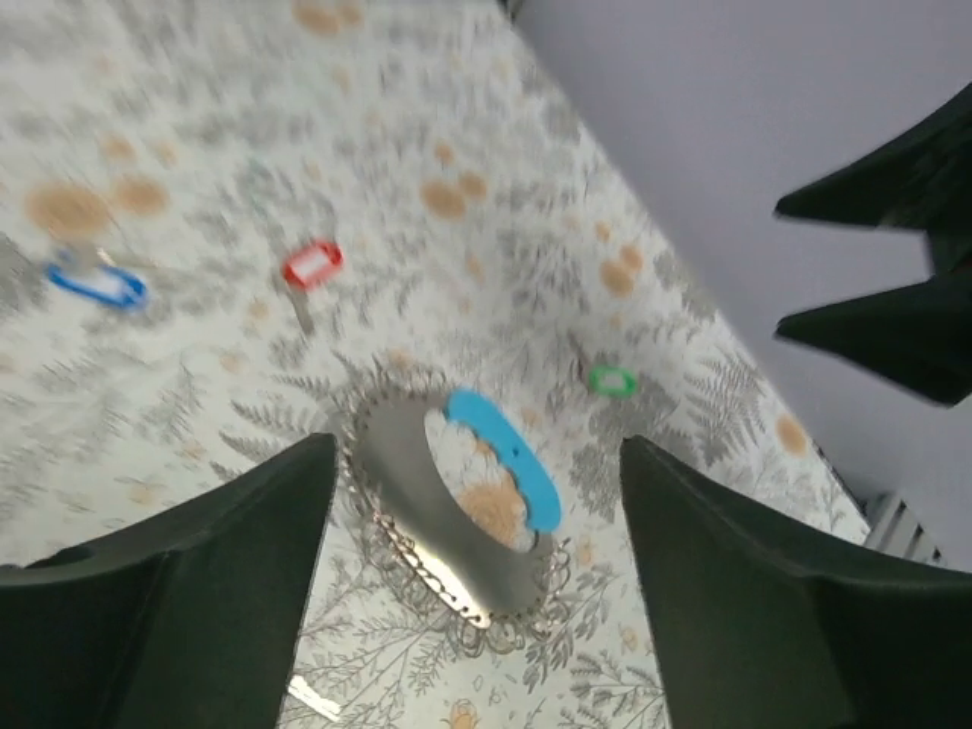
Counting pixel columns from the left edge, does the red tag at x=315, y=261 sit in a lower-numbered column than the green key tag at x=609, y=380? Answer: Yes
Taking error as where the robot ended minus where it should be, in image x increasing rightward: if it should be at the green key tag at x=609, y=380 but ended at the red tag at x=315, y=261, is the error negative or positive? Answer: Negative
